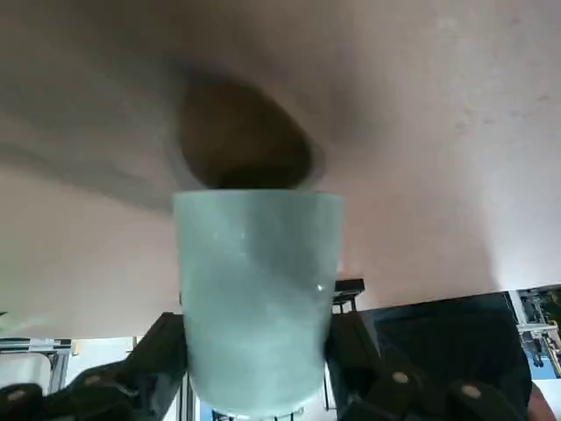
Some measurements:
For this image, determine the depth of the spot at (147, 20). Reply in plain English. Answer: The spot at (147, 20) sits 3.3 in from the camera.
Estimate the camera's range to the spot at (478, 272). Reply in plain English. Answer: Measured from the camera, the spot at (478, 272) is 17.7 in away.
Let me check the distance from the spot at (543, 58) to the spot at (147, 20). Reply in plain English. Answer: The segment joining the spot at (543, 58) and the spot at (147, 20) has a length of 4.7 in.
What's the z-distance of the spot at (543, 186) from the camera? Reply in plain English. Answer: From the lens, the spot at (543, 186) is about 8.0 in away.
Compute the norm of the vector from the spot at (455, 300) to the spot at (478, 272). Reply in plain English. Answer: The spot at (455, 300) and the spot at (478, 272) sit about 18.2 in from each other.
Of the spot at (519, 312) and the spot at (543, 58), which one is farther from the camera? Reply in plain English. Answer: Comparing how far the spot at (543, 58) and the spot at (519, 312) are from the camera, the farther is the spot at (519, 312).
